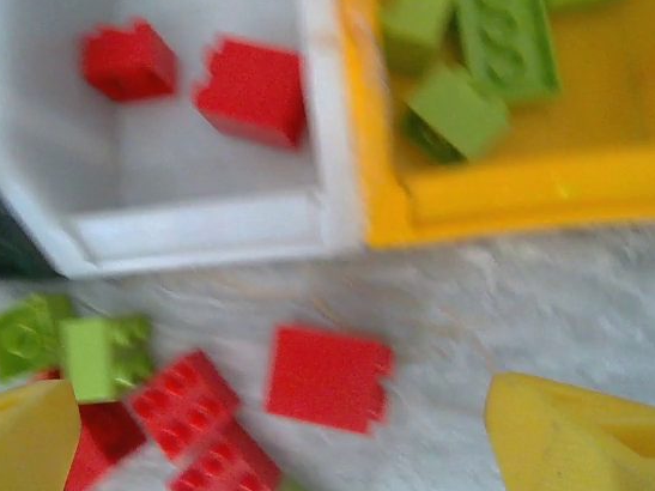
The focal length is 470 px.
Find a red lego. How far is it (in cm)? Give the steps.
Location: (327, 373)
Opposite edges: (321, 422), (338, 334)
Apparent size = √((338 - 321)² + (422 - 334)²) = 90 px
Actual size ≈ 3.1 cm
Distance from the camera = focal length × actual size / apparent size = 470 × 3.1 / 90 = 16.2 cm
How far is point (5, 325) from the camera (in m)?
0.204
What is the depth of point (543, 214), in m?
0.152
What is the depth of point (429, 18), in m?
0.168
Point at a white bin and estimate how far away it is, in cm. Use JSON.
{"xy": [116, 187], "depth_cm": 22.0}
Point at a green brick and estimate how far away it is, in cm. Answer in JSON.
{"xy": [505, 34], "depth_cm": 18.2}
